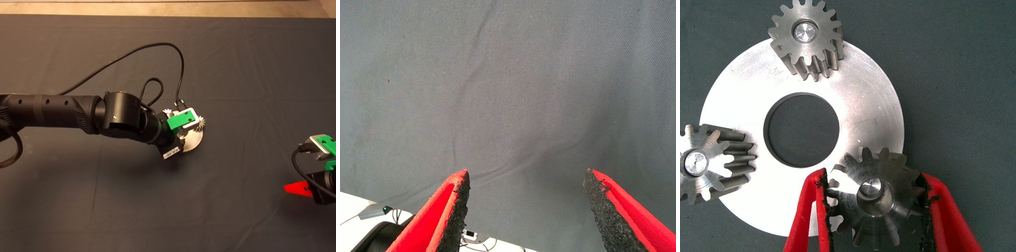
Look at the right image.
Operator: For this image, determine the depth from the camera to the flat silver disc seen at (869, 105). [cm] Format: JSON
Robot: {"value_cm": 13.7}
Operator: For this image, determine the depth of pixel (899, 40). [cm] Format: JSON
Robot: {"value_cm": 15.0}
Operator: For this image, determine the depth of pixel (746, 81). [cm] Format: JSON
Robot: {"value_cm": 13.5}
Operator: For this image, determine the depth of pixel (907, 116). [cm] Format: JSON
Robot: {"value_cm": 14.4}
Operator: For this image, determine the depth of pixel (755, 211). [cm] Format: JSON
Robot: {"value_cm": 12.9}
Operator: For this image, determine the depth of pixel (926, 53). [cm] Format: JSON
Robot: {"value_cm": 14.9}
